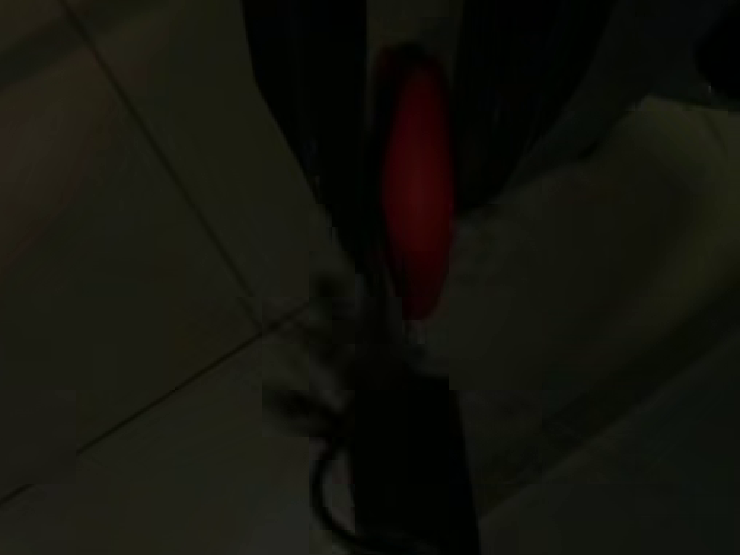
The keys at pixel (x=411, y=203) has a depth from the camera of 82 mm.
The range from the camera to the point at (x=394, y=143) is 82 mm.
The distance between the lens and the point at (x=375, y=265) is 86 mm.
